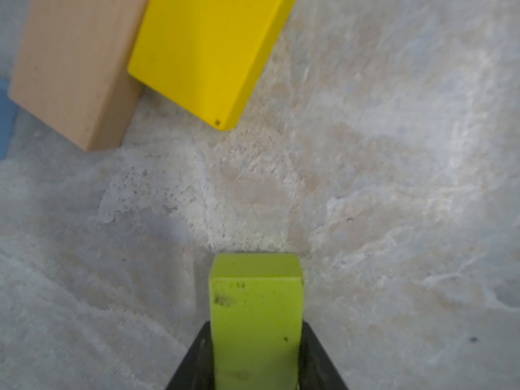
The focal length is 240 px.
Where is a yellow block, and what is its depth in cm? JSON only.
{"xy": [211, 43], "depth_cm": 6.0}
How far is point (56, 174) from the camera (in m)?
0.093
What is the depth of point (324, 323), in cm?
9.3
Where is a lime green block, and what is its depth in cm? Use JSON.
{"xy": [254, 302], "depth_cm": 7.6}
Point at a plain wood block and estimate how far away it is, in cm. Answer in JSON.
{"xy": [75, 58], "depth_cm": 6.7}
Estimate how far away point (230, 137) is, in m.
0.080
